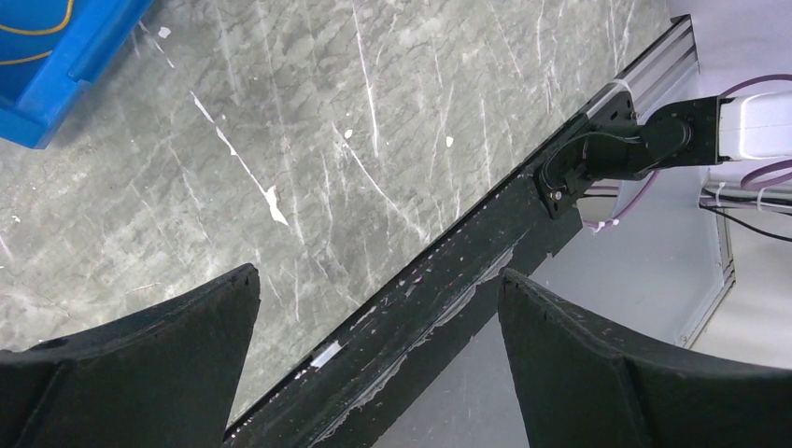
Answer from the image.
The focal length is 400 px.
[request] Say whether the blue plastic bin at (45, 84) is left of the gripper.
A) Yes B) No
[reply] A)
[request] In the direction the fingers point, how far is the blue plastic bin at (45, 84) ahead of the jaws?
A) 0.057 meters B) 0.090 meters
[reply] B)
